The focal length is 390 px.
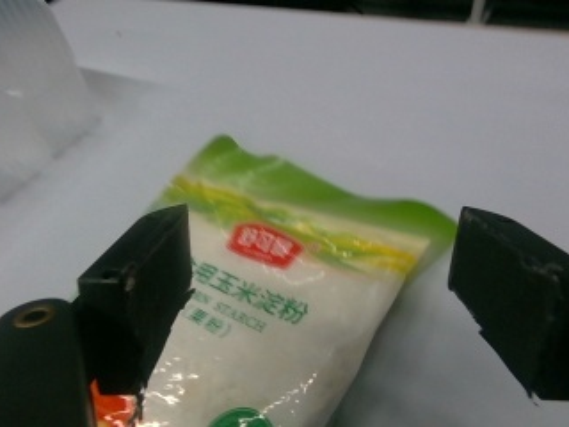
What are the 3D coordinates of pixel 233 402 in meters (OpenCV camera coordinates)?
(-0.017, 0.064, 0.130)

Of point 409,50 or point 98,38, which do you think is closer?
point 409,50

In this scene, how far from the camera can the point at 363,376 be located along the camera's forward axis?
0.538 ft

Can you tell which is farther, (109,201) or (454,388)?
(109,201)

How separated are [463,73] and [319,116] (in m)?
0.113

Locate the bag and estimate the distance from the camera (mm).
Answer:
(280, 294), 168 mm

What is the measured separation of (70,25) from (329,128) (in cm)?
39.8

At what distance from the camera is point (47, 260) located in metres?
0.232

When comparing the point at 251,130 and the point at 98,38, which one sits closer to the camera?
the point at 251,130

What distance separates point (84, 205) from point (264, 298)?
0.161m

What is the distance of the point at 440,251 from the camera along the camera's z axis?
0.195 m

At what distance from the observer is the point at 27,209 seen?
0.266 meters

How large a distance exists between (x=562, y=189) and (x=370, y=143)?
110 millimetres

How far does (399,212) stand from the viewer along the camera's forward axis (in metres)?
0.206

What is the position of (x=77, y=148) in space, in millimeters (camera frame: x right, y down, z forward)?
(-163, -51, 301)

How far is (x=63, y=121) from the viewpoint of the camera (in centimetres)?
29.0

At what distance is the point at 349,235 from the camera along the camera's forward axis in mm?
187

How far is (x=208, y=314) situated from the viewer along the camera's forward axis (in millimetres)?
164
